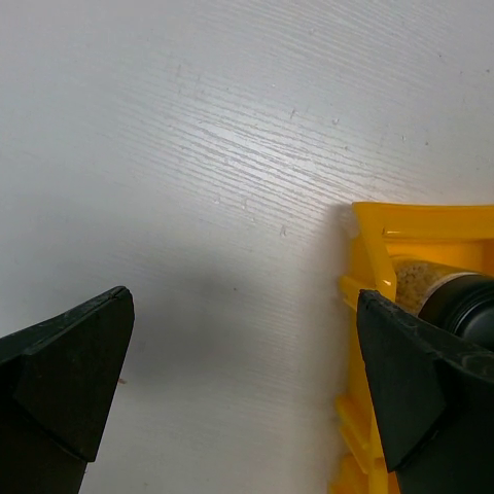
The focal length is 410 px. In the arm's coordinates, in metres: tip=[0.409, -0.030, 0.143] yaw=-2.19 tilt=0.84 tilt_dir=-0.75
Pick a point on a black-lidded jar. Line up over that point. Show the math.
Black-lidded jar: pixel (484, 309)
Going straight down, the gripper lands at: (224, 264)
Error right in the image ≈ 0.111 m
Error up in the image ≈ -0.012 m
Image right, in the arm's axes = (cos(yaw), sin(yaw)) = (cos(-2.19), sin(-2.19)) = (-0.580, -0.814)
Image up, in the arm's axes = (-sin(yaw), cos(yaw)) = (0.814, -0.580)
Move = error right * image right + error up * image up = 0.111 * (-0.580, -0.814) + (-0.012) * (0.814, -0.580) = (-0.074, -0.083) m
Target = tip + move = (0.409, -0.030) + (-0.074, -0.083) = (0.335, -0.113) m
Length of the move = sqrt((-0.074)^2 + (-0.083)^2) = 0.111 m
Lined up before the move (within 0.02 m)? 0.111 >= 0.02, so no
